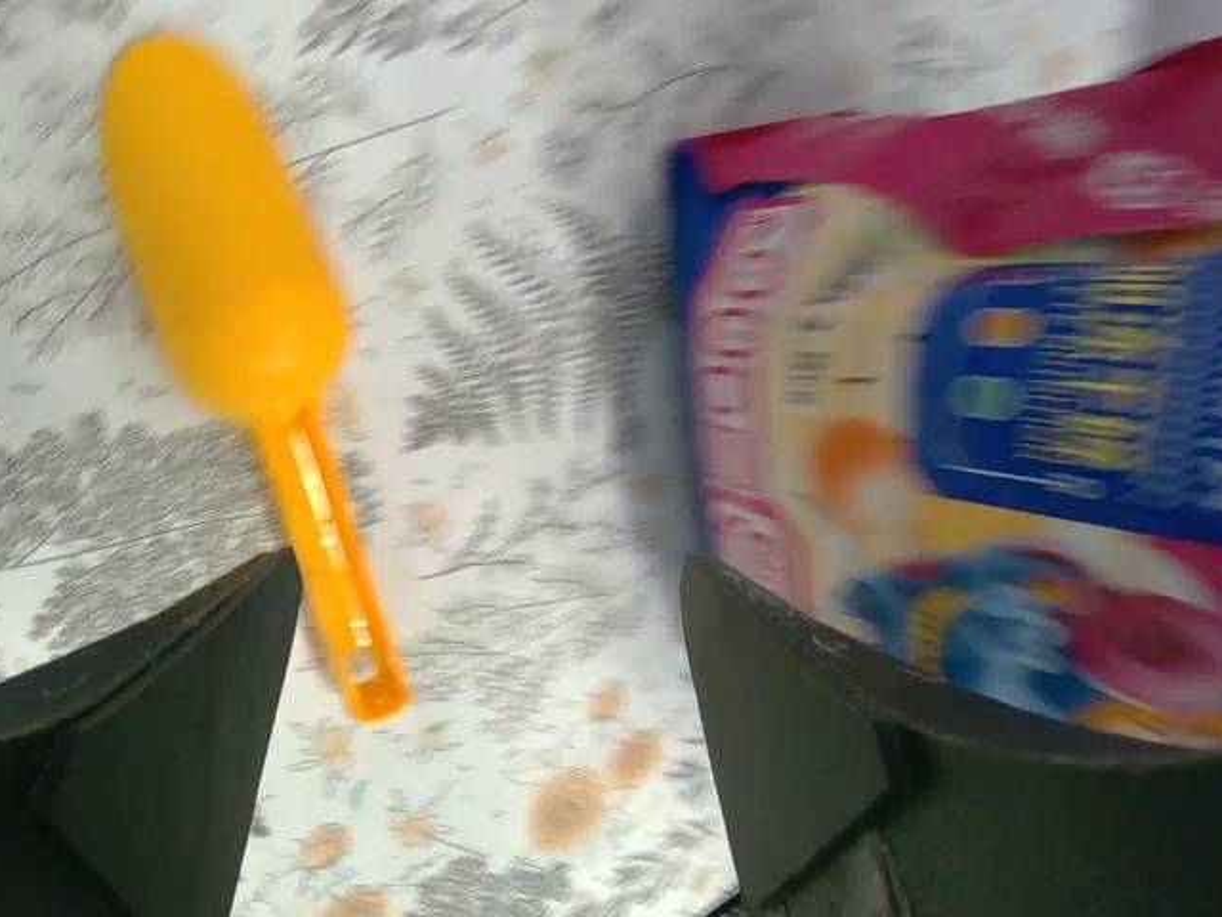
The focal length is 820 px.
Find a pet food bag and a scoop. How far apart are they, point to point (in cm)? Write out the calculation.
Pet food bag: pixel (991, 287), depth ≈ 22.7 cm
Scoop: pixel (233, 276), depth ≈ 23.6 cm
Offset across the image ≈ 21.4 cm
Depth offset = 23.6 − 22.7 = 0.9 cm
Total distance = √(offset across the image² + depth offset²) = √(21.4² + 0.9²) = 21.4 cm
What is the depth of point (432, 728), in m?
0.34
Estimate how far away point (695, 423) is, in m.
0.33
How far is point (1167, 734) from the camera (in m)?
0.20
